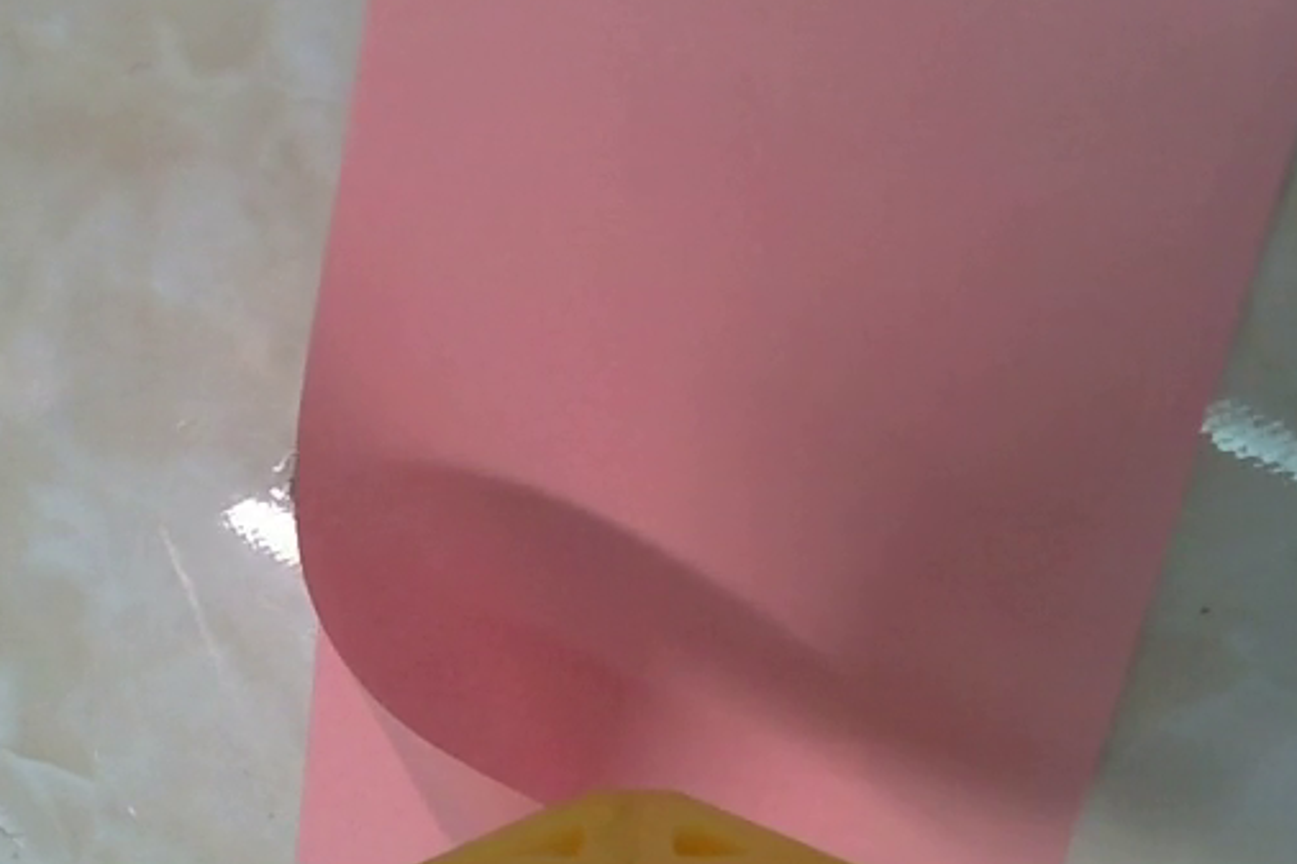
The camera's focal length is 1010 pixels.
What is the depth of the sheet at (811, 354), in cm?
11.0
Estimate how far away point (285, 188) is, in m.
0.12
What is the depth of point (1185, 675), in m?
0.10
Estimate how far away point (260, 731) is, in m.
0.14
